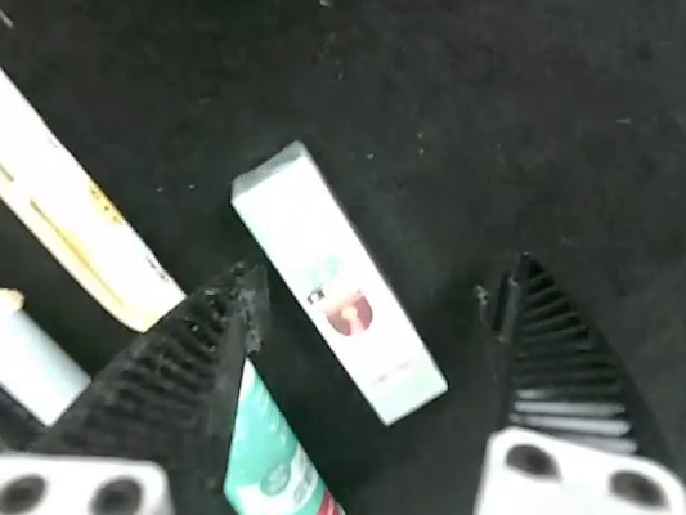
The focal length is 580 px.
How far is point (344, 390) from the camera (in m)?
0.14
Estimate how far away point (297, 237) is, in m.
0.12
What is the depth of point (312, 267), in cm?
11.7
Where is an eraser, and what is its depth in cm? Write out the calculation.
Position in the image: (335, 285)
Endpoints: (261, 164), (412, 411)
Apparent span = sqrt((412 - 261)^2 + (411 - 164)^2) = 289 px
True span: about 6.5 cm
Distance from the camera = focal length * true span / apparent span = 580 * 6.5 / 289 = 13.0 cm
